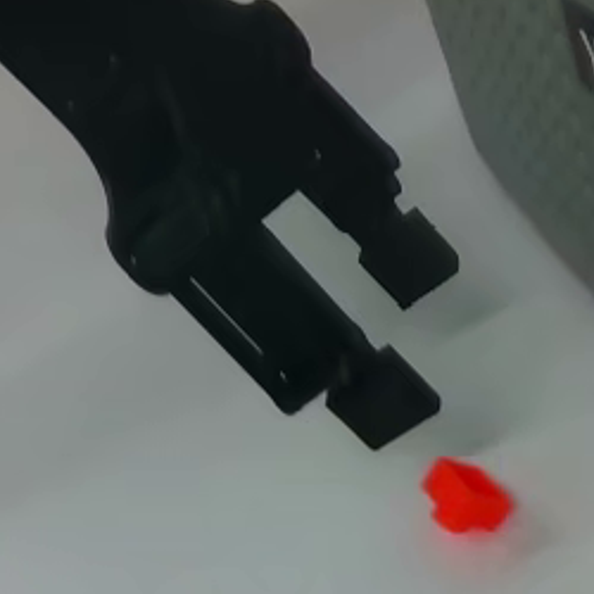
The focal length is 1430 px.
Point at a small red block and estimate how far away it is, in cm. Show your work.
Location: (466, 500)
Endpoints: (431, 471), (497, 528)
Size in the image = sqrt((497 - 431)^2 + (528 - 471)^2) = 87 px
True size: about 2.2 cm
Depth = focal length * true size / size in the image = 1430 * 2.2 / 87 = 36.2 cm
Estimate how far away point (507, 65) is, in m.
0.352
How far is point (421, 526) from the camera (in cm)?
36.5
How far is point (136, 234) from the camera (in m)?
0.326
